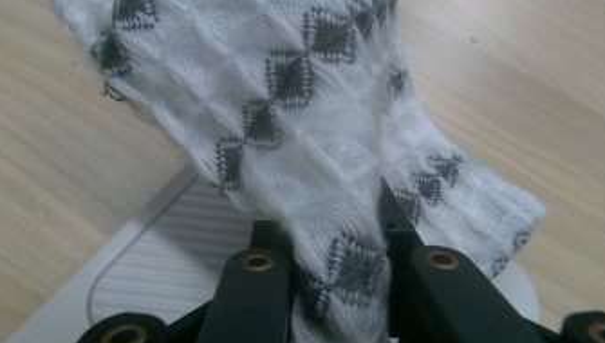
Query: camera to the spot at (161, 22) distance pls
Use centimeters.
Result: 7.3 cm
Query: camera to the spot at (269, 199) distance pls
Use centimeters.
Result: 7.8 cm
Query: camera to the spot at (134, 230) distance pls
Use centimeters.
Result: 13.5 cm
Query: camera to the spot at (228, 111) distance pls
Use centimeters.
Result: 7.7 cm
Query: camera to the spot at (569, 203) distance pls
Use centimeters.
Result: 17.0 cm
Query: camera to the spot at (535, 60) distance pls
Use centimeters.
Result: 21.2 cm
